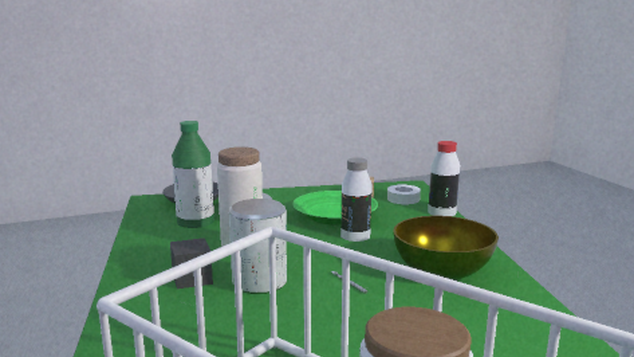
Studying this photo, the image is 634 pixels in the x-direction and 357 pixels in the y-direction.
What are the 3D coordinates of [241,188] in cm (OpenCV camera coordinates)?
(-10.9, 1.5, 90.1)

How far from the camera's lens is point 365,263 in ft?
1.903

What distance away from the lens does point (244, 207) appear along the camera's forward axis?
80.9 cm

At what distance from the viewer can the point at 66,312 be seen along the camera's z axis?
2.213 metres

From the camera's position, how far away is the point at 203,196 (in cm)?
103.1

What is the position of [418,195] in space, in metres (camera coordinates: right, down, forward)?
(0.181, 0.033, 1.167)

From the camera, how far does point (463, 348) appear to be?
47.3 cm

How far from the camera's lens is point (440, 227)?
0.936 meters

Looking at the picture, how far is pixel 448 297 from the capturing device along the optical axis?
814 mm

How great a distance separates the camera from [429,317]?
1.691 feet

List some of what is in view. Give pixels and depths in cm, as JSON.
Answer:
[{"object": "bottle", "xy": [444, 180], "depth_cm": 107.8}, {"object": "cube", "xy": [188, 252], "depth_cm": 81.7}]
